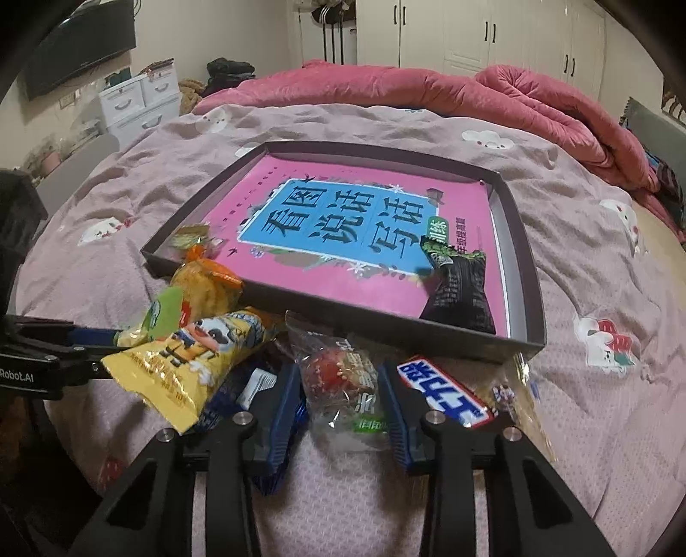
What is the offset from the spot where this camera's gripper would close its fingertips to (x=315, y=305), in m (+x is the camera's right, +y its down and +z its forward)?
(-0.014, -0.033, 0.014)

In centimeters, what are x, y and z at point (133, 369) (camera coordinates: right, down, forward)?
(-7.2, 2.4, 6.8)

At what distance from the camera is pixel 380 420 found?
109mm

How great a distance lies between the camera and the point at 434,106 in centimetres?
51.8

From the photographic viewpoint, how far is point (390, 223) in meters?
0.221

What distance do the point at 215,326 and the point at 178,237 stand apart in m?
0.128

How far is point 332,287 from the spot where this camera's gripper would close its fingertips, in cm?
6.8

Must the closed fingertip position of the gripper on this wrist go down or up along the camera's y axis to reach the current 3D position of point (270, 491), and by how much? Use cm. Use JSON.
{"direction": "down", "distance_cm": 5.8}

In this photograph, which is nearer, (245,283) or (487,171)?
(245,283)

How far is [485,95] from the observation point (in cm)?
44.8

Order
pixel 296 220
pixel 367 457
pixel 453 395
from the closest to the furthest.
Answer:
pixel 453 395
pixel 367 457
pixel 296 220

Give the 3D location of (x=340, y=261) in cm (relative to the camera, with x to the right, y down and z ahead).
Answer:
(0.0, -2.9, 19.4)

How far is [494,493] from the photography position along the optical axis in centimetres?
5.1

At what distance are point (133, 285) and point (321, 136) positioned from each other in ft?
1.076

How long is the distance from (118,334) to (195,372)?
0.112 metres

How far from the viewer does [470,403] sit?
3.52 inches

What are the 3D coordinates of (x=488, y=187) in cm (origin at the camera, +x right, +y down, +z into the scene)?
(16.8, -12.7, 24.4)

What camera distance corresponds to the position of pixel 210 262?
0.138 m

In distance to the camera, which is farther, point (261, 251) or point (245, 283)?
point (261, 251)

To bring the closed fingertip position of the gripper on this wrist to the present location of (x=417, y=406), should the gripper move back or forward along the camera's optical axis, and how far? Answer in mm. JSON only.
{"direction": "back", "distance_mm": 47}

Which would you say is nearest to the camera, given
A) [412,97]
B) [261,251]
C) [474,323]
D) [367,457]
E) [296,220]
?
[367,457]

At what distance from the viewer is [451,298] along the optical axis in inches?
5.61

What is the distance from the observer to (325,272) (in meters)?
0.188

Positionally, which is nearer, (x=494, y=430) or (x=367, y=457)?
(x=494, y=430)

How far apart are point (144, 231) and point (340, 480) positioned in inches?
12.33

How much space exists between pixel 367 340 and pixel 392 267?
0.062 metres

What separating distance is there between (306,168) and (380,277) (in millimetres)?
194
